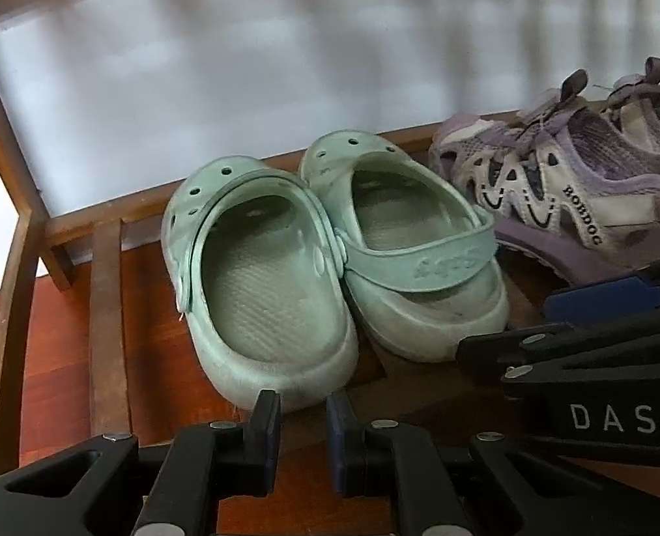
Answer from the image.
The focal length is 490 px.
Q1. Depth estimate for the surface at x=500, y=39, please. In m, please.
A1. Looks like 0.361 meters.

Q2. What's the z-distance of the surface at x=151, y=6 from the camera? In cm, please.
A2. 26.3 centimeters, roughly.

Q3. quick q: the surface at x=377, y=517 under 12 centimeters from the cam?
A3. No

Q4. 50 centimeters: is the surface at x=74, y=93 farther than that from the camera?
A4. No

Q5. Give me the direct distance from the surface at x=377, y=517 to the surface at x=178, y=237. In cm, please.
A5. Close to 17.1 centimeters.

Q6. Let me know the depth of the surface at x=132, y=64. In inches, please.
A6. Somewhere near 11.2 inches.

